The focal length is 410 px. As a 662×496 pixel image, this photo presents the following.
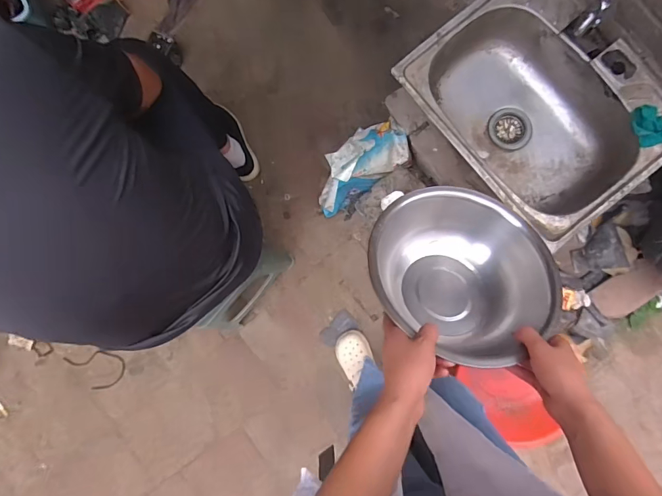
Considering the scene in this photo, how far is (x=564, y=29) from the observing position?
828 mm

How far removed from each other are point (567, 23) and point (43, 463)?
1952mm

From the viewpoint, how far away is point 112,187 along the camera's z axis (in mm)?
620

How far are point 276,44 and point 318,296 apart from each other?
2.836ft

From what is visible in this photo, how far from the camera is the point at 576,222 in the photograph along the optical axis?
0.83 metres

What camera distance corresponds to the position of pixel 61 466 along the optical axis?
1.44 metres

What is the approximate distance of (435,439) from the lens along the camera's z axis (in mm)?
505

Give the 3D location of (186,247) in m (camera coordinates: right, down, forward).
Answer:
(-0.259, -0.003, 0.773)

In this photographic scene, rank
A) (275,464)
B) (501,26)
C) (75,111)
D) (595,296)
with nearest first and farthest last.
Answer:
(75,111) < (501,26) < (595,296) < (275,464)

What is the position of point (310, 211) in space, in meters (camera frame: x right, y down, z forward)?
(-0.065, -0.123, 1.363)

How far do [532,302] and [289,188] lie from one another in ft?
3.10

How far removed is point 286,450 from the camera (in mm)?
1370

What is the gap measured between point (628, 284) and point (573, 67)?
27.90 inches

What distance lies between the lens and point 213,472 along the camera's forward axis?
1.40 metres

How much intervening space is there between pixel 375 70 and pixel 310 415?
114.1cm

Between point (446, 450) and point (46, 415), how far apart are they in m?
1.46

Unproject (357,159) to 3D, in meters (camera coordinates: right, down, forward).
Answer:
(0.073, -0.238, 1.089)

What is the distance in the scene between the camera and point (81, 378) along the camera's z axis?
1435 millimetres

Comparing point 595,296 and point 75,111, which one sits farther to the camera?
point 595,296

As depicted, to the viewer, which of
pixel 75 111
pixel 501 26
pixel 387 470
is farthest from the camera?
pixel 501 26

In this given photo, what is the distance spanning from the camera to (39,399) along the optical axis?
144.6 cm

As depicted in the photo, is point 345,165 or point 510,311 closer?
point 510,311
